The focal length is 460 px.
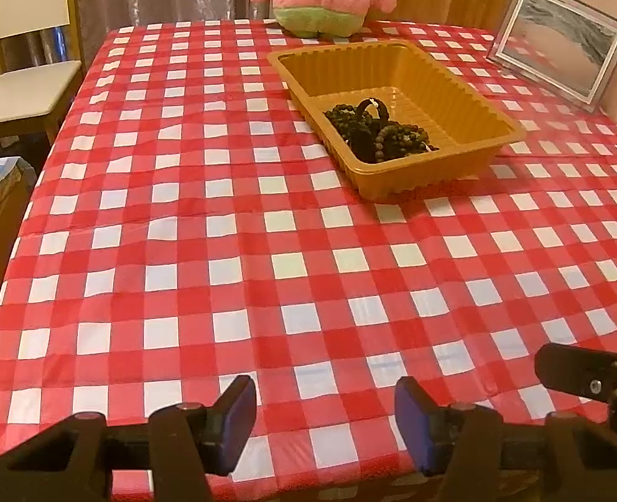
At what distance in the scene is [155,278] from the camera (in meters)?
0.38

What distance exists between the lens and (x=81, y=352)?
0.32 meters

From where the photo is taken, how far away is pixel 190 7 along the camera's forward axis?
59.83 inches

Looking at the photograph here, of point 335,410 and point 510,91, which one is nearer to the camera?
point 335,410

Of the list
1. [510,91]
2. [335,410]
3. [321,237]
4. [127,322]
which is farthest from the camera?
[510,91]

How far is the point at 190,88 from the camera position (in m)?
0.60

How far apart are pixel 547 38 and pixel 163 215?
66.7 cm

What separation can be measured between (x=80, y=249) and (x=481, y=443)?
39.8 cm

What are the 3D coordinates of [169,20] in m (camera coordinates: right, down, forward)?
(-0.529, -0.875, 1.546)

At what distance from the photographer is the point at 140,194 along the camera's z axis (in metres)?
0.45

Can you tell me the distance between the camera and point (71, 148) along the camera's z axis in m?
0.49

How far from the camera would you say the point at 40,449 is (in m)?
0.07

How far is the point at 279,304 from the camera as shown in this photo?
0.37m

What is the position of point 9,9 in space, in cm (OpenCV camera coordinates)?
(-108.8, -88.4, 124.7)

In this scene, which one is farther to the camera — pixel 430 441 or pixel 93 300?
pixel 93 300

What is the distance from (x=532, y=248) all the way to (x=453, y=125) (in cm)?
19.6

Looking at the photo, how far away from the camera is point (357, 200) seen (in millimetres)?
464

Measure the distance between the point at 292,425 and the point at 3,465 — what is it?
0.25m

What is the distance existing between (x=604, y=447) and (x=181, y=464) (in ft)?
0.27

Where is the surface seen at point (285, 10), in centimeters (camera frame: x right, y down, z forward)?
(-4.1, -40.5, 70.5)

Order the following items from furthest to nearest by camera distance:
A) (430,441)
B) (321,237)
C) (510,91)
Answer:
1. (510,91)
2. (321,237)
3. (430,441)

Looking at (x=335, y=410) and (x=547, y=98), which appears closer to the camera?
(x=335, y=410)

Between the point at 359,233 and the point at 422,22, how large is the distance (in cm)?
64.4
